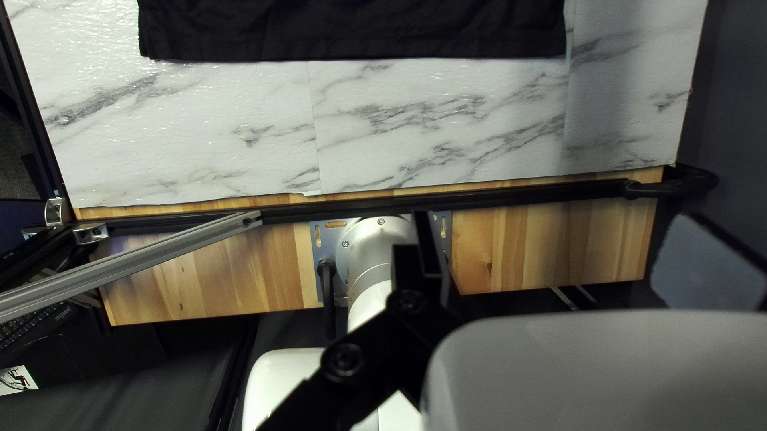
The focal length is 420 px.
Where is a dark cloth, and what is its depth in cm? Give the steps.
Position in the image: (193, 30)
Edge pixels: (139, 30), (564, 30)
Span in pixels = 564 - 139 = 425 px
Actual span ≈ 47.1 cm
Distance from the camera = focal length × actual span / span in pixels = 420 × 47.1 / 425 = 46.5 cm
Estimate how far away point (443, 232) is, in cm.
56.9
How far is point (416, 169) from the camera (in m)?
0.53
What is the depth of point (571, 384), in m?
0.07
